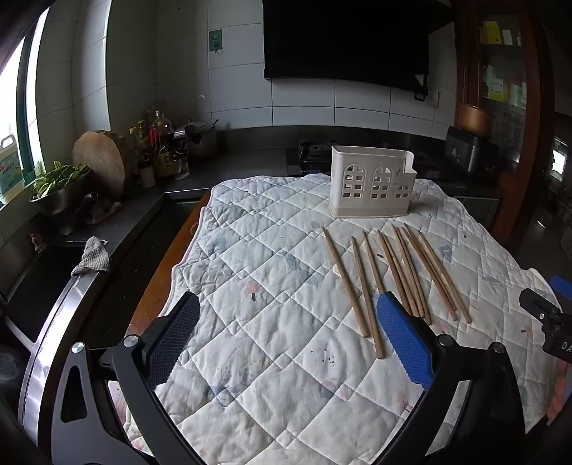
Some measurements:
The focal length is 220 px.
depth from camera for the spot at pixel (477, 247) about 14 in
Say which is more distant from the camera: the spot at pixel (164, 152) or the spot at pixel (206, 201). the spot at pixel (164, 152)
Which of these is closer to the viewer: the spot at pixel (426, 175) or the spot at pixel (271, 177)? the spot at pixel (271, 177)
